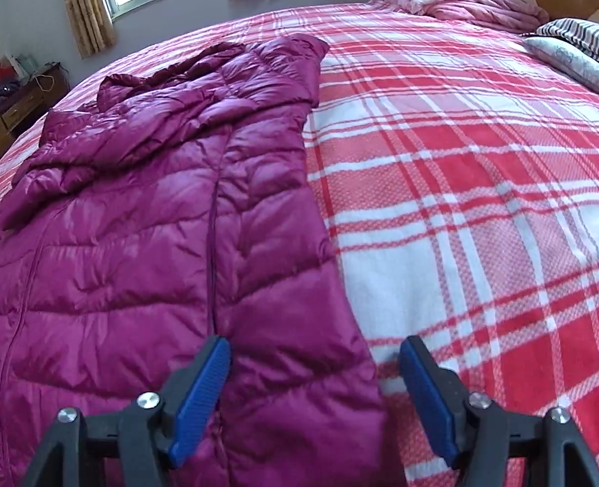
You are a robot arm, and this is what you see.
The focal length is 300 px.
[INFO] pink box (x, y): pink box not visible
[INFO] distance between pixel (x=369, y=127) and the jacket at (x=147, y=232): 6.5 in
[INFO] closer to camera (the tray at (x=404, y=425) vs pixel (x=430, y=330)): no tray in view
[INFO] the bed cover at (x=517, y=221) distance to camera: 5.2 in
